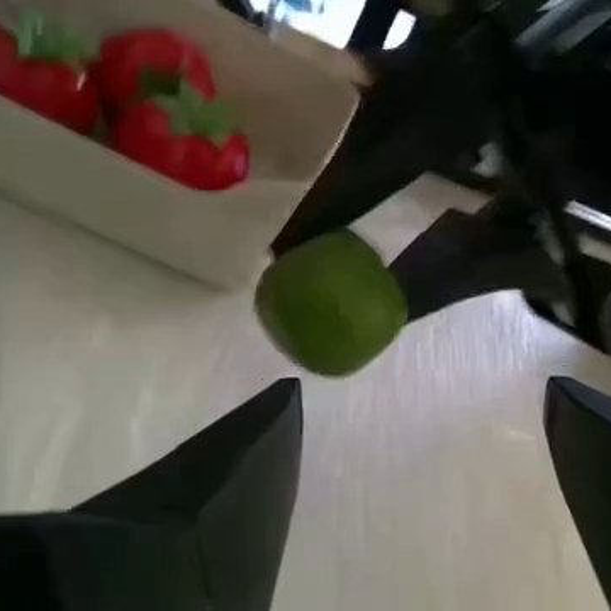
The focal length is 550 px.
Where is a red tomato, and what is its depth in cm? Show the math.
Location: (146, 53)
Opposite edges: (92, 71), (205, 60)
Size in the image = √((205 − 92)² + (71 − 60)²) = 114 px
Actual size ≈ 5.8 cm
Depth = focal length × actual size / size in the image = 550 × 5.8 / 114 = 28.0 cm
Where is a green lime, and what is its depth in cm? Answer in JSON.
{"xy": [309, 296], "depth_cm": 14.5}
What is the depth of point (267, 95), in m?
0.345
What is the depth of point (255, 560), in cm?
7.7
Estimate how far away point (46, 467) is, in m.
0.208
